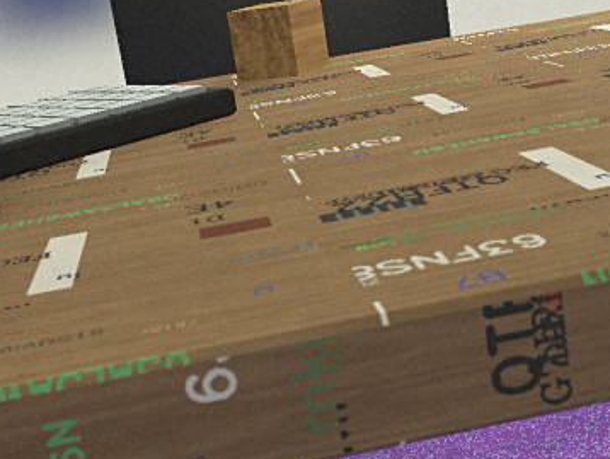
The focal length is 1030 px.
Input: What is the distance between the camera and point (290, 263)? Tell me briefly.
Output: It's roughly 0.258 meters from the lens.
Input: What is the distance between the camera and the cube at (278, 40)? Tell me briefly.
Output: It's roughly 0.628 meters from the lens.
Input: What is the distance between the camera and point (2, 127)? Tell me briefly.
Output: It's roughly 0.474 meters from the lens.
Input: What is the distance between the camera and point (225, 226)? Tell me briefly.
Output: It's roughly 0.304 meters from the lens.
